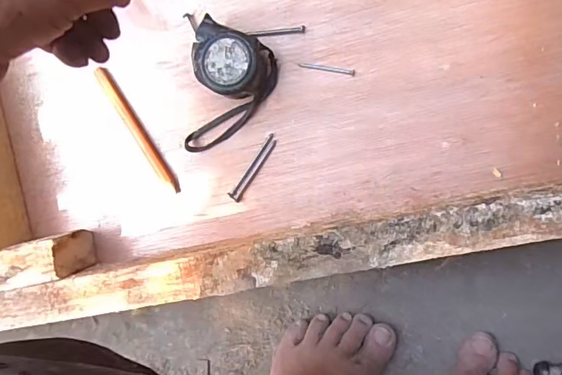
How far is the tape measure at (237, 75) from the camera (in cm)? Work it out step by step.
Edges: (206, 13), (206, 150)
Physical size ≈ 12.5 cm
Apparent size = 150 - 13 = 137 px
Focal length ≈ 460 px
Distance = focal length × physical size / apparent size = 460 × 12.5 / 137 = 42.0 cm
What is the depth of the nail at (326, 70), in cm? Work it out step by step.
Edges: (297, 64), (355, 74)
Physical size ≈ 5.4 cm
Apparent size = √((355 - 297)² + (74 - 64)²) = 59 px
Distance = focal length × physical size / apparent size = 460 × 5.4 / 59 = 42.1 cm
